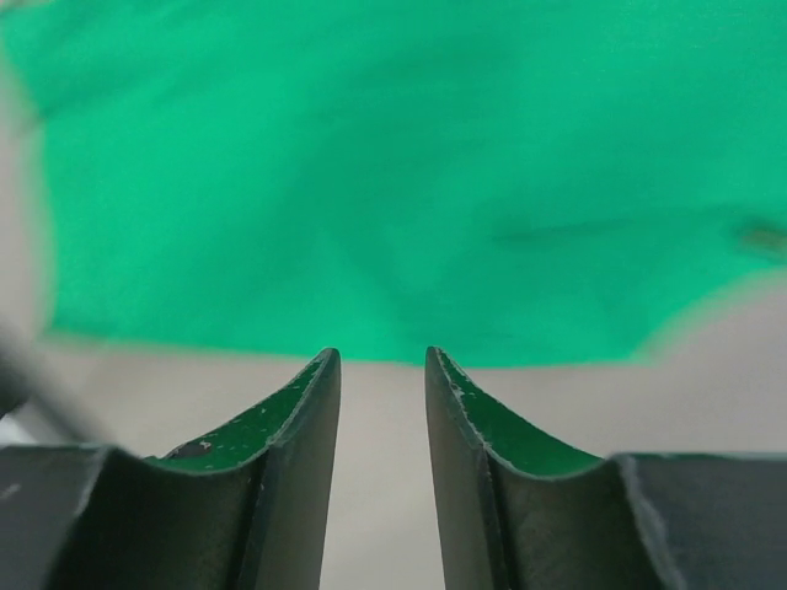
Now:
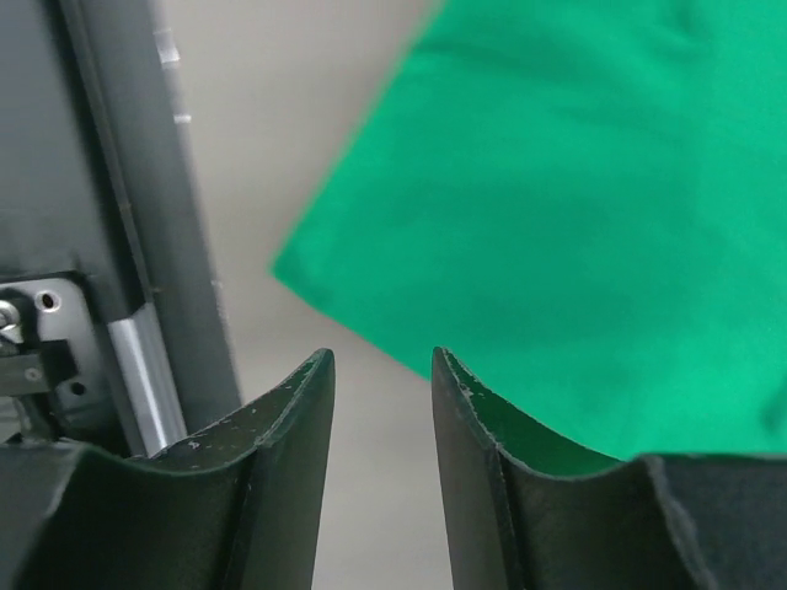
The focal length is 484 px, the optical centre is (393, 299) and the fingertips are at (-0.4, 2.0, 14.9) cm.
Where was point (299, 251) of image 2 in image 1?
[67, 306]
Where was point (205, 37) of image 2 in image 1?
out of view
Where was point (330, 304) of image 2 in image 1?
[114, 333]
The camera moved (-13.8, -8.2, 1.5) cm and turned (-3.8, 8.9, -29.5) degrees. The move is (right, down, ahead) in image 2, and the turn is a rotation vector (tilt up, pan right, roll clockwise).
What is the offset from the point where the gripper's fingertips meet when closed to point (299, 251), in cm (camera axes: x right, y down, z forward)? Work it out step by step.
Same point in image 1: (67, 306)
Lens distortion: small
With the camera's turn undone = (67, 306) rotated by (3.8, -8.9, 29.5) degrees = (-3, 69)
Shift in x = -3 - 299 = -302 px
Pixels from centre = -3 - 393 = -396 px
Depth = (focal length * move right - pixels from centre * move ahead) / shift = (484 * (-13.8) - (-396) * 1.5) / (-302) = (-6679.2 - (-594)) / (-302) = -6085.2 / (-302) = 20.1 cm
Right of the camera = (x - centre x) * depth / focal length = (299 - 393) * 20.1 / 484 = -3.9 cm
Down from the camera = (y - centre y) * depth / focal length = (251 - 299) * 20.1 / 484 = -2.0 cm
From the fingertips = (right, down, depth) - fingertips = (-3.9, -2.0, 20.1) - (-0.4, 2.0, 14.9) = (-3.5, -4.0, 5.2) cm
Would closing now pinch that exact spot? no
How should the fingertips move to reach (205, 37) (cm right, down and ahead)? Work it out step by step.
Same point in image 1: out of view, so can't triangulate
Estimated depth ~ 17.4 cm
Right of the camera ~ -6.8 cm
Down from the camera ~ -9.6 cm
From the fingertips = (right, down, depth) - fingertips = (-6.8, -9.6, 17.4) - (-0.4, 2.0, 14.9) = (-6.4, -11.6, 2.5) cm
Would closing now pinch that exact spot? no
